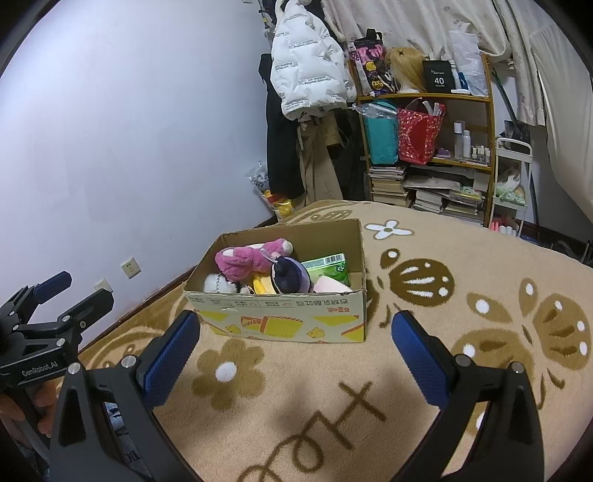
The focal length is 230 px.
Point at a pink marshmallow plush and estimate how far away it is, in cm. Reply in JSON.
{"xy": [237, 263], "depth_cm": 32.4}
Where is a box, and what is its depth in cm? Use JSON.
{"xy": [310, 317], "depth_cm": 26.5}
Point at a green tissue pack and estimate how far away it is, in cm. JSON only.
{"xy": [332, 266], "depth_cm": 34.5}
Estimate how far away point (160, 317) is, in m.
0.418
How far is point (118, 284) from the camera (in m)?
0.939
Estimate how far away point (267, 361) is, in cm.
29.5
